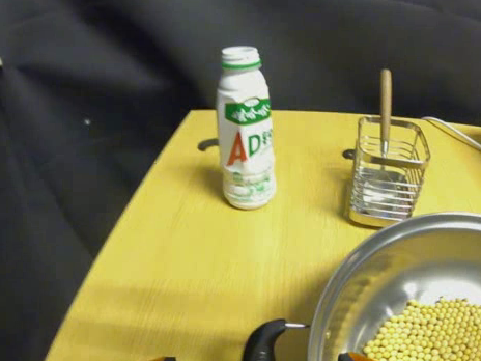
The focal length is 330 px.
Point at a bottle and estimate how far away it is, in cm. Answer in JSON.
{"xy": [243, 88], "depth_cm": 29.1}
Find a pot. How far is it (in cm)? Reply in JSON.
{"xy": [450, 254], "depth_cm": 25.8}
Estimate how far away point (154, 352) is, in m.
0.230
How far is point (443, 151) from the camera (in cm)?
48.5
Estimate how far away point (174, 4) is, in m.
0.495
